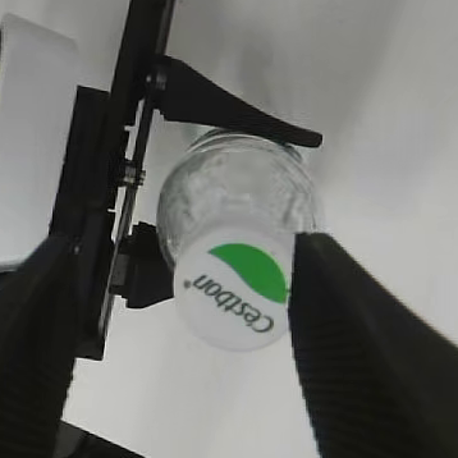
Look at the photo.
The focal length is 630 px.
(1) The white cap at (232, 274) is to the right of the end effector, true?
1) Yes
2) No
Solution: 1
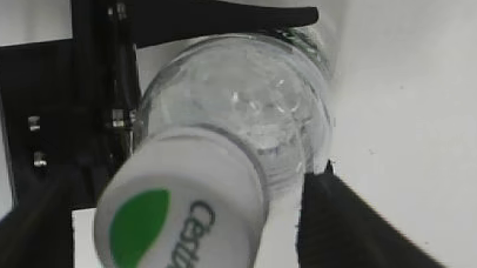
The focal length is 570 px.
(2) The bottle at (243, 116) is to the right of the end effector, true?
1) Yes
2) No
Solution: 1
